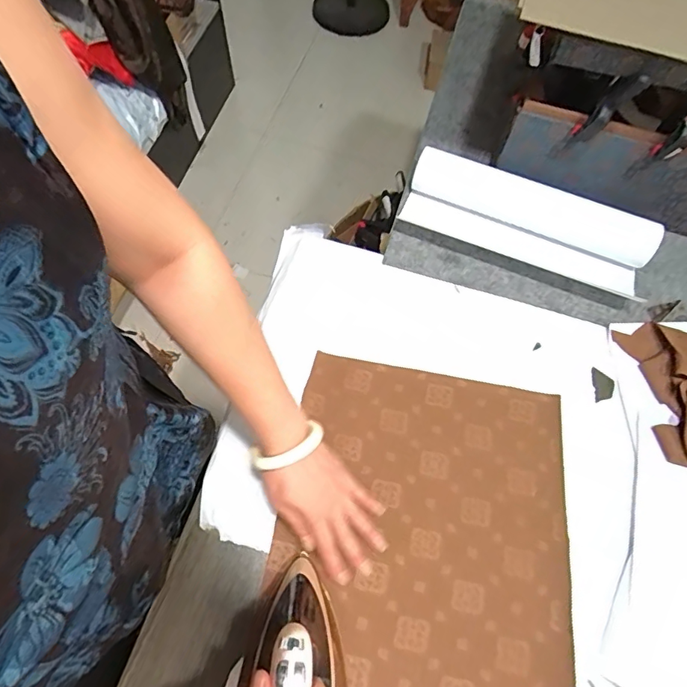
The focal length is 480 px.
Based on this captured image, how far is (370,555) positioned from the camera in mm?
545

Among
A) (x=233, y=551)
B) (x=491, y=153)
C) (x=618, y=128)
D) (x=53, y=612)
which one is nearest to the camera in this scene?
(x=53, y=612)

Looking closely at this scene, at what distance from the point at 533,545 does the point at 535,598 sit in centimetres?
5.7

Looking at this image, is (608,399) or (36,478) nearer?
(36,478)

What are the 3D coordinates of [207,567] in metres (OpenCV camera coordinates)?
(-0.155, 0.254, 0.542)

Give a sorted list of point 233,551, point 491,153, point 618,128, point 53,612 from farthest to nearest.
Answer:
point 491,153
point 618,128
point 233,551
point 53,612

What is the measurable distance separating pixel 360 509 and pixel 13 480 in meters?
0.407

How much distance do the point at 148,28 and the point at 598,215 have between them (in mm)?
1058

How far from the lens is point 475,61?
96.6cm

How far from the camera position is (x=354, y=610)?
20.83 inches

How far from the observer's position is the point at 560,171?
73.6cm

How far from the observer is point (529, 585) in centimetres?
55.0

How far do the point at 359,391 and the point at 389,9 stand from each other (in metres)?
2.007

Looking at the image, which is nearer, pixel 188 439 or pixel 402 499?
pixel 188 439

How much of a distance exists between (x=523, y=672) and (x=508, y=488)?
19.2cm

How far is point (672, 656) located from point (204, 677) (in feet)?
1.662

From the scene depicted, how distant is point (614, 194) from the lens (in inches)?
29.10

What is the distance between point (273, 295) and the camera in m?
0.738

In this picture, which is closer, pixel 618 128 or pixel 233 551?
pixel 233 551

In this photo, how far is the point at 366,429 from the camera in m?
0.622

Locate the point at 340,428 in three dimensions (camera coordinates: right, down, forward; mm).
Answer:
(-3, 110, 615)

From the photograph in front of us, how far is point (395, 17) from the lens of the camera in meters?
1.997

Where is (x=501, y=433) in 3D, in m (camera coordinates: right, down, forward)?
(0.206, 0.118, 0.624)
